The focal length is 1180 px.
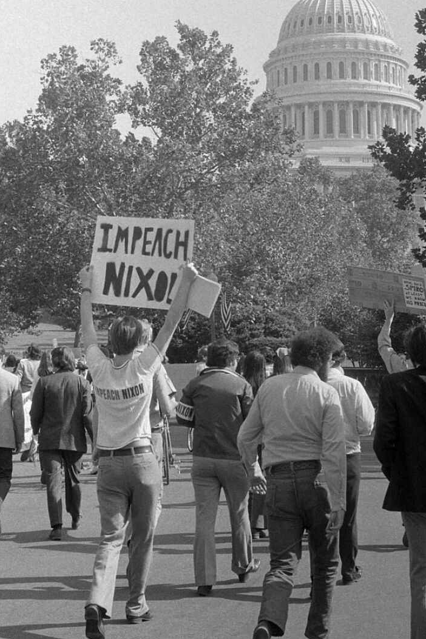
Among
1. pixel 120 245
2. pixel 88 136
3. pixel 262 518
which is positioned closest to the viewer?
pixel 120 245

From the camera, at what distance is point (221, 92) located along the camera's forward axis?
3903 cm

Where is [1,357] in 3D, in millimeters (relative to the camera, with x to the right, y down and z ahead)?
(-1996, 357, 11204)

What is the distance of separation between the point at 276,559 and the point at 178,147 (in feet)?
106

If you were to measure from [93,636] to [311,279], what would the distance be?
163 ft

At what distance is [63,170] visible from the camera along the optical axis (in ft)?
127

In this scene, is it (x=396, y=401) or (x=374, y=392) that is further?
(x=374, y=392)

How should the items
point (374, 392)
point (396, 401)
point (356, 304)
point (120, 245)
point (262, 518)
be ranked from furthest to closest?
point (374, 392), point (356, 304), point (262, 518), point (120, 245), point (396, 401)

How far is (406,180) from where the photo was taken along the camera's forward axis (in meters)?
27.4

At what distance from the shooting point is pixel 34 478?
52.3ft

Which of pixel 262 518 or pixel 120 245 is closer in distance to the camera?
pixel 120 245

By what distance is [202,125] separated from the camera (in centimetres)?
3879

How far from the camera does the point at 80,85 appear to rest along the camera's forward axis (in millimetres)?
38386

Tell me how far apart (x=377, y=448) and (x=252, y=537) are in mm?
4290

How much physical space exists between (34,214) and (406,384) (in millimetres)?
34471

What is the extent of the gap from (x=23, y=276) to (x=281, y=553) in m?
35.7

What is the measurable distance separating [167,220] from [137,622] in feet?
8.36

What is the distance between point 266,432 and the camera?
249 inches

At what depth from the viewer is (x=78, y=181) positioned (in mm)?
38690

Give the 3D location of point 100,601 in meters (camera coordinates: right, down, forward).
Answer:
(-0.61, 1.52, 6.44)

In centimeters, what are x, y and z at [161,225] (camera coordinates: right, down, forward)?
(-34, -62, 772)

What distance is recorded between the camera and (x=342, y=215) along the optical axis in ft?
257

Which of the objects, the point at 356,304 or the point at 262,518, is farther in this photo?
the point at 356,304
